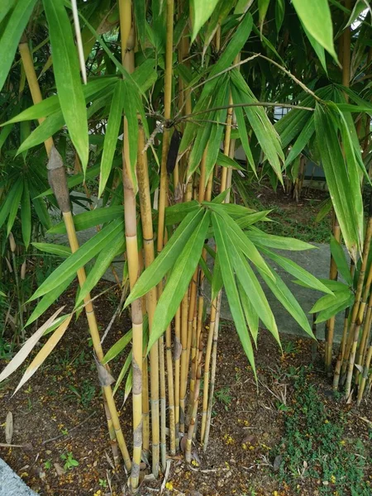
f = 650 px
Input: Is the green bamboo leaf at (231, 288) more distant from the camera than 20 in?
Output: yes
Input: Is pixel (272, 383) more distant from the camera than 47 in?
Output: yes
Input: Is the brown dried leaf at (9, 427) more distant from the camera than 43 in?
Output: yes
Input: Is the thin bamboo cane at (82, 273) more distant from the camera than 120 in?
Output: no
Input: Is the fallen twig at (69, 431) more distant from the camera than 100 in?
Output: no
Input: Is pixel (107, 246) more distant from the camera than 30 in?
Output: yes
